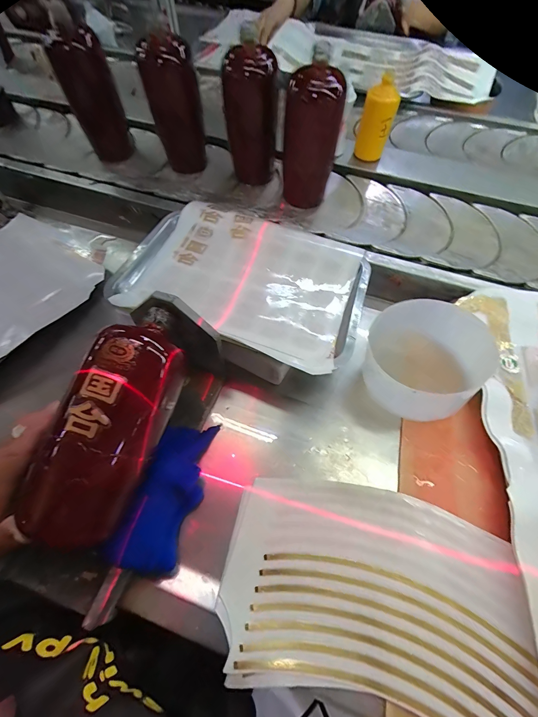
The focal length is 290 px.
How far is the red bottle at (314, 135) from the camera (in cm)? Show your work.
Edge pixels: (321, 62), (300, 209)
Real size: about 22.3 cm
Size in the image = sqrt((321 - 300)^2 + (209 - 62)^2) = 148 px
Distance from the camera = focal length * real size / size in the image = 290 * 22.3 / 148 = 43.7 cm
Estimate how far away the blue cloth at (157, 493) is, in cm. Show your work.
Edge pixels: (189, 428), (132, 572)
Real size: about 14.8 cm
Size in the image = sqrt((189 - 132)^2 + (572 - 428)^2) = 155 px
Distance from the camera = focal length * real size / size in the image = 290 * 14.8 / 155 = 27.7 cm
